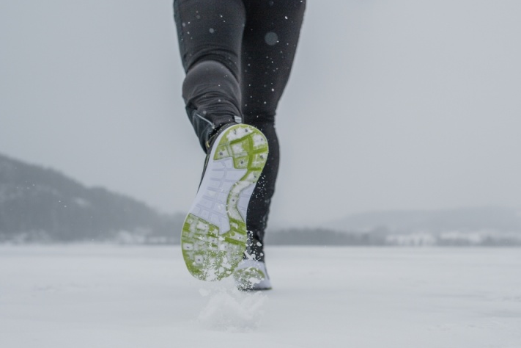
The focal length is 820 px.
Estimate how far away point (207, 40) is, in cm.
154.7
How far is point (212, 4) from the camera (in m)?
1.566
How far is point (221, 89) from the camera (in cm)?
146.1
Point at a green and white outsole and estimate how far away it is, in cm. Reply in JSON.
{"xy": [223, 203], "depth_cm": 134.9}
